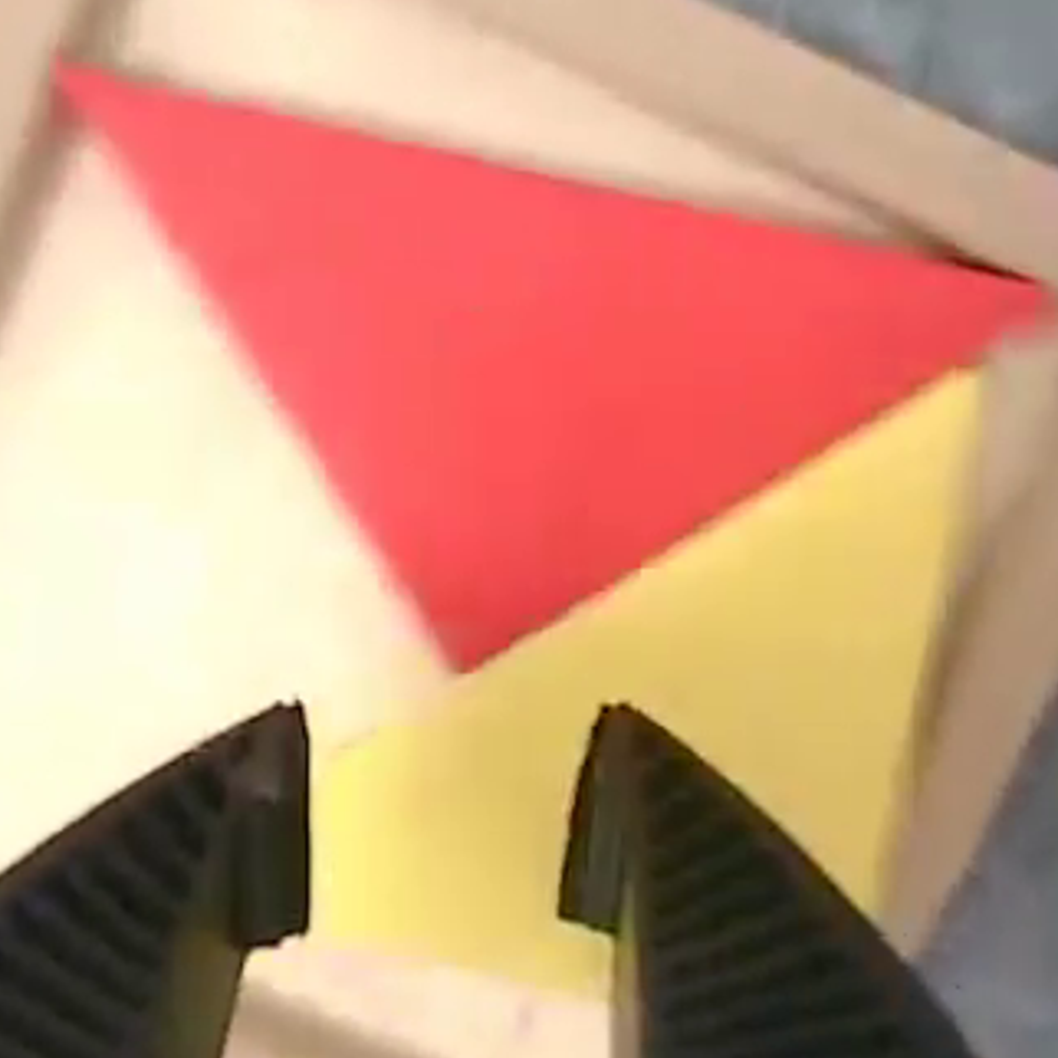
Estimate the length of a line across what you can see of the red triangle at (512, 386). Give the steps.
Actual size ≈ 4.9 cm
Opposite edges: (450, 666), (559, 179)
Size in pixels = √((559 - 450)² + (666 - 179)²) = 499 px
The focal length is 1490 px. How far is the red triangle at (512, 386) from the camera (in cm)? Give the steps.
Distance = focal length · actual size / size in pixels = 1490 · 4.9 / 499 = 14.6 cm
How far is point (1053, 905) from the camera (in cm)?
16.0
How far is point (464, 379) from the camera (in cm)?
14.6
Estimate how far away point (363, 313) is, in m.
0.145
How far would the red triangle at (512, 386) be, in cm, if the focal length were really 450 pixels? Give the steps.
Distance = focal length · actual size / size in pixels = 450 · 4.9 / 499 = 4.4 cm
